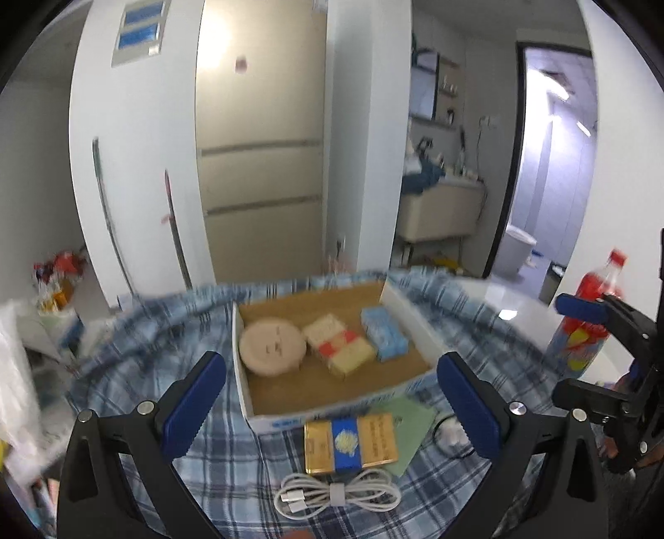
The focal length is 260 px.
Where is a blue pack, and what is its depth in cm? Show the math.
Pixel: (382, 333)
Endpoints: (368, 339), (399, 323)
Size in the image = √((399 - 368)² + (339 - 323)²) = 35 px
Real size ≈ 4.9 cm
Distance = focal length × real size / size in the image = 260 × 4.9 / 35 = 36.4 cm
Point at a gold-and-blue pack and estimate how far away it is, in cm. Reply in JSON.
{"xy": [350, 442], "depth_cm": 20.4}
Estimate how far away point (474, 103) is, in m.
1.52
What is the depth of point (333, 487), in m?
0.17
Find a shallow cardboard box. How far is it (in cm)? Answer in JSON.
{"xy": [408, 320], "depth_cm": 36.1}
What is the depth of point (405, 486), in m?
0.18
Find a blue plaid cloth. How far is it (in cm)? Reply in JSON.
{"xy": [157, 331], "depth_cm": 28.6}
